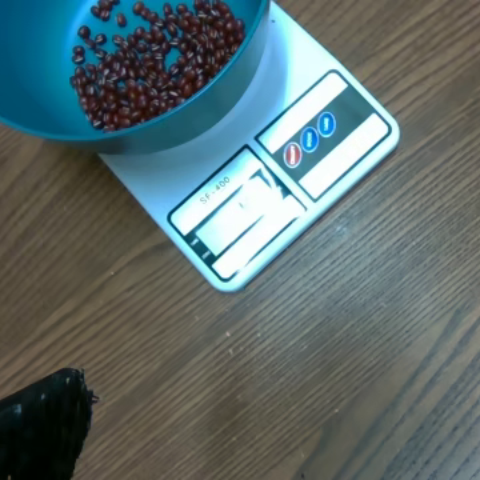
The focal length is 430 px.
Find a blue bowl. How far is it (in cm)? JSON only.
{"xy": [7, 39], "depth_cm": 23.7}
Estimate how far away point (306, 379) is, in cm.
26.1
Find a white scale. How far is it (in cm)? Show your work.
Position in the image: (235, 191)
Edge pixels: (162, 230), (344, 68)
Apparent span = sqrt((344 - 162)^2 + (230 - 68)^2) = 244 px
True span ≈ 15.1 cm
Depth = focal length * true span / apparent span = 430 * 15.1 / 244 = 26.6 cm
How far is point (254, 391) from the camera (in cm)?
26.2
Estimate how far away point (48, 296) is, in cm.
28.4
